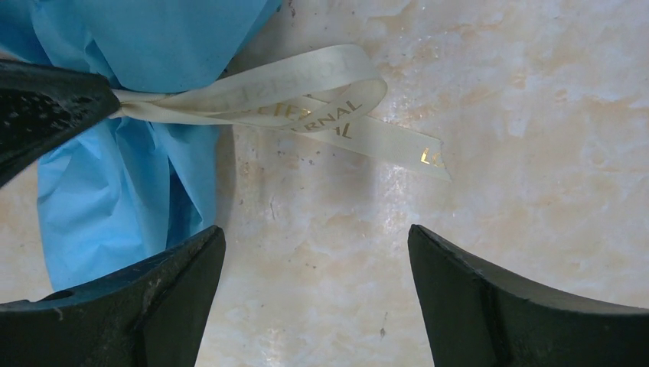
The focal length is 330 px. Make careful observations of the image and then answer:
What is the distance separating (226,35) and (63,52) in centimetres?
7.3

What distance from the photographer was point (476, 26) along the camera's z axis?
193 millimetres

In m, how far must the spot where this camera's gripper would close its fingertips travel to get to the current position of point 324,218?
0.077

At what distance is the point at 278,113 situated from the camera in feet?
0.587

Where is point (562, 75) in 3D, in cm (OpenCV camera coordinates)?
(14.5, -6.8, 20.0)

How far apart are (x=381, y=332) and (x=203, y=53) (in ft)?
0.729

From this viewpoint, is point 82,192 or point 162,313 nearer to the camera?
point 162,313

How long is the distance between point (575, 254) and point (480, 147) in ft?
0.361

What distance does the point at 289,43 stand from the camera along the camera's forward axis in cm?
19.6

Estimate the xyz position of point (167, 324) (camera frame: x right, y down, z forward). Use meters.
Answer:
(-0.045, 0.039, 0.093)

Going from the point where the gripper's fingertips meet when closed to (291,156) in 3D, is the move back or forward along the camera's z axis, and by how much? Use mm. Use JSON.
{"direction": "forward", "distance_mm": 65}

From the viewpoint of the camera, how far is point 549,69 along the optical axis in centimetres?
19.9

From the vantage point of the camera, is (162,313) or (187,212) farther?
(187,212)

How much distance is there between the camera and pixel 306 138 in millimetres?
211

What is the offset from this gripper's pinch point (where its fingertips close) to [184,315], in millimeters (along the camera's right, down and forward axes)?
(-40, 21, -45)

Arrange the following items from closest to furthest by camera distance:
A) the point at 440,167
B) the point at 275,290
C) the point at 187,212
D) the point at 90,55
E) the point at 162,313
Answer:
the point at 162,313, the point at 90,55, the point at 187,212, the point at 440,167, the point at 275,290

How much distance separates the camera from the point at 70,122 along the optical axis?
94mm

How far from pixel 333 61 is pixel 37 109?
4.83 inches

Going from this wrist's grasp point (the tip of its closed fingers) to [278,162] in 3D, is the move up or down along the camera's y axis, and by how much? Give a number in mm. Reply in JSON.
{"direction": "up", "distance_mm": 36}

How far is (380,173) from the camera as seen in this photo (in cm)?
21.7

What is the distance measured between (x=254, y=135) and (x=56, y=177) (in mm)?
122

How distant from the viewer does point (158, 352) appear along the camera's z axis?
0.289 ft

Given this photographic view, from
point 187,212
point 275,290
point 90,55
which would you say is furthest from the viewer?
point 275,290

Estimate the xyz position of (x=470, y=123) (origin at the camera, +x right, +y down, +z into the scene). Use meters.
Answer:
(0.092, -0.039, 0.208)

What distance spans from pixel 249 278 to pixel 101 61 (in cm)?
16.1

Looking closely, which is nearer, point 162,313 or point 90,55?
point 162,313

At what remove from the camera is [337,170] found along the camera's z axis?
8.53 inches
